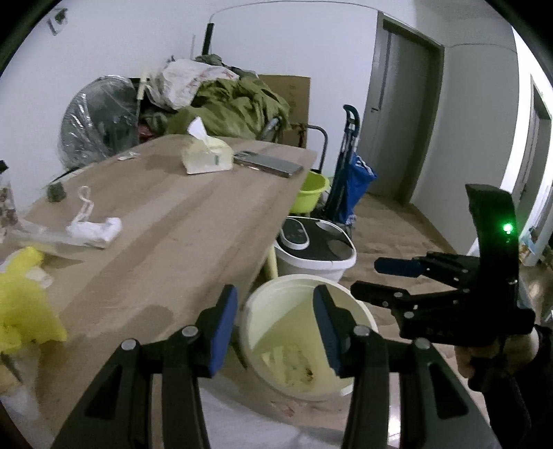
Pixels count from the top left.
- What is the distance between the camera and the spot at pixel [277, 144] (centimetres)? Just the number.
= 62.9
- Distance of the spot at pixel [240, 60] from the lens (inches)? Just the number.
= 57.3
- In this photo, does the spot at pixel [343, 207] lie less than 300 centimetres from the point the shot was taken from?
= yes
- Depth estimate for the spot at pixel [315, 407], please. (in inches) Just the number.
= 23.7
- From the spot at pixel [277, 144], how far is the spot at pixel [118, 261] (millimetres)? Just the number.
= 573
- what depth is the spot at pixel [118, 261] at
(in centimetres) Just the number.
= 18.6
